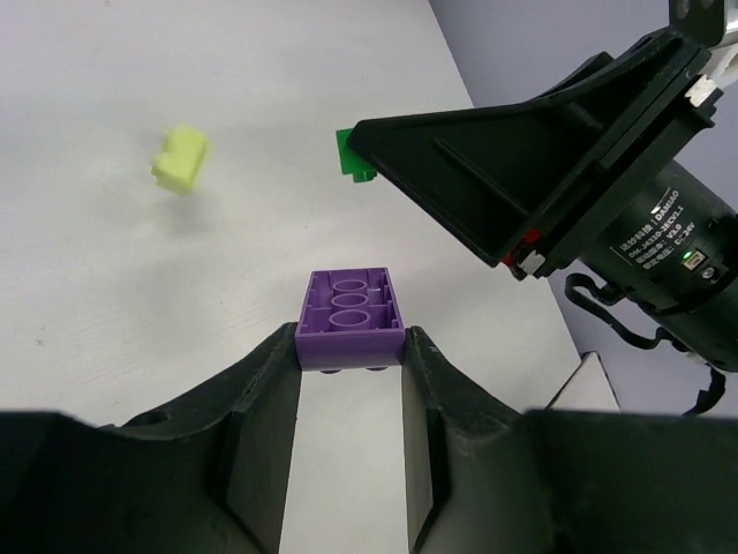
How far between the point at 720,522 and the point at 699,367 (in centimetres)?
73.5

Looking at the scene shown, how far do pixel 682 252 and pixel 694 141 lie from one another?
0.481 metres

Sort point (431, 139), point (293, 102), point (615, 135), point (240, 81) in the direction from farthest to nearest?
point (293, 102), point (240, 81), point (431, 139), point (615, 135)

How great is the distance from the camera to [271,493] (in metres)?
0.101

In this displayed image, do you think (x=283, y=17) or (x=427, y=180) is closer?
(x=427, y=180)

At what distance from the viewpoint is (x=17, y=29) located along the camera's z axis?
275 mm

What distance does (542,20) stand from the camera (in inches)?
23.82

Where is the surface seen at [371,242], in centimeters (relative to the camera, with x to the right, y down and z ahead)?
(0.7, -3.9, 43.4)

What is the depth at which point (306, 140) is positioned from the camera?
1.359 ft

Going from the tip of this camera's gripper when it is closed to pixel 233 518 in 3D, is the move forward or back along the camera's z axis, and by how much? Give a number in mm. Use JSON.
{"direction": "back", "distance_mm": 76}

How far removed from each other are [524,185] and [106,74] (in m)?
0.291

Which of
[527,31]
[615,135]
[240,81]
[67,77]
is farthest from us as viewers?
[527,31]

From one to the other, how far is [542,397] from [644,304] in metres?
0.393

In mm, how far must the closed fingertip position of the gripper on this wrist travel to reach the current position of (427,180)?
75

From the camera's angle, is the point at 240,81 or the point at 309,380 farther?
the point at 240,81

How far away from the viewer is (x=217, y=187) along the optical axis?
0.337 metres

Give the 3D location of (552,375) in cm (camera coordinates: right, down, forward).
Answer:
(25.0, 12.1, 59.3)

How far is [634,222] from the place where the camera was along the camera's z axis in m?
0.178

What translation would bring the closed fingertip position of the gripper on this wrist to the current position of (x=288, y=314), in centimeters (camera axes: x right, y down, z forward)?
(-5.2, 0.6, 19.8)

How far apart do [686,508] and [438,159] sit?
163mm

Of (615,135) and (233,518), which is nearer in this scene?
(233,518)

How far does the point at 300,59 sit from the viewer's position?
1.453 feet

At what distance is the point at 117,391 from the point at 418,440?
0.227 meters

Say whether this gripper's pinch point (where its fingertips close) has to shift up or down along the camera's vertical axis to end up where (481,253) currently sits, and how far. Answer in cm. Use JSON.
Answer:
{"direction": "up", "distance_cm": 2.9}

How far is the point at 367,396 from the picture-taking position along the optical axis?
0.375 metres

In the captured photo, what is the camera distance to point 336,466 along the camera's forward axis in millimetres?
336

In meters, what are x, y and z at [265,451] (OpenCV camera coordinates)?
(-0.021, 0.035, 0.094)
